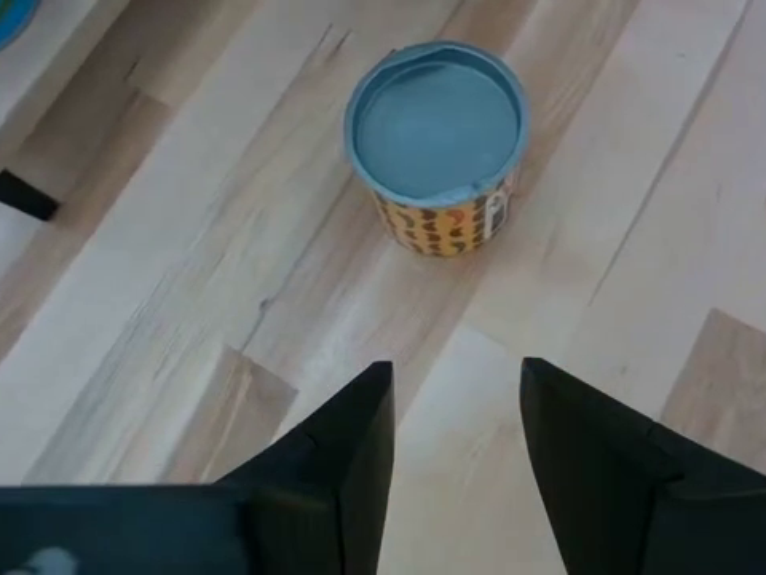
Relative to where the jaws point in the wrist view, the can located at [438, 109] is 2.1 inches up.
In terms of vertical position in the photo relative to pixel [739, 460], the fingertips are further up.
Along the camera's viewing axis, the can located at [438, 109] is 7.5 inches out.
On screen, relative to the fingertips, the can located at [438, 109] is higher.
